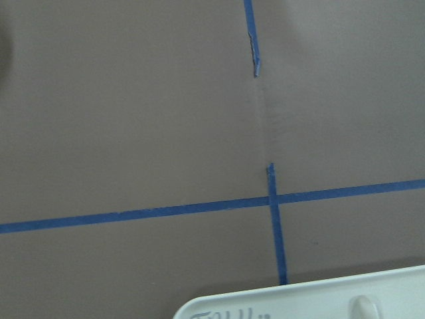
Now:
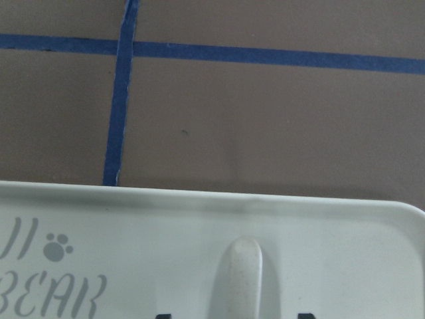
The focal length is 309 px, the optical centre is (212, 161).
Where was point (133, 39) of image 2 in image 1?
[277, 194]
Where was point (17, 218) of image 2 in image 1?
[240, 309]
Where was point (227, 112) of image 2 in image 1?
[336, 228]
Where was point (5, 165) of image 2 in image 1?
[223, 280]
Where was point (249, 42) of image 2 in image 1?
[339, 186]
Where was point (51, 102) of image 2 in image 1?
[240, 239]
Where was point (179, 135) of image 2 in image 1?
[314, 246]
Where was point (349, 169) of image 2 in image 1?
[405, 248]
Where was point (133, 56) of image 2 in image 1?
[279, 204]
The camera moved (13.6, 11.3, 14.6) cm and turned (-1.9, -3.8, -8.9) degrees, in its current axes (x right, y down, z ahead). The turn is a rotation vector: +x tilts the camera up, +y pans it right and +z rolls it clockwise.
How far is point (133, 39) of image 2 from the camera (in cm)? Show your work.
In image 1: (277, 194)
Lens distortion: small
With the camera's turn undone = (277, 194) rotated by (1.9, 3.8, 8.9) degrees = (293, 196)
Disparity in x = 293 - 133 = 160 px
Pixels from centre = 293 - 212 = 81 px
Depth = (focal length * move right - pixels from centre * move ahead) / disparity = (309 * 13.6 - 81 * 14.6) / 160 = (4202.4 - 1182.6) / 160 = 3019.8 / 160 = 18.9 cm
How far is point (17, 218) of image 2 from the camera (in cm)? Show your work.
In image 1: (240, 309)
Lens distortion: small
With the camera's turn undone = (240, 309) rotated by (1.9, 3.8, 8.9) degrees = (238, 302)
Disparity in x = 238 - 17 = 221 px
Pixels from centre = 238 - 212 = 26 px
Depth = (focal length * move right - pixels from centre * move ahead) / disparity = (309 * 13.6 - 26 * 14.6) / 221 = (4202.4 - 379.6) / 221 = 3822.8 / 221 = 17.3 cm
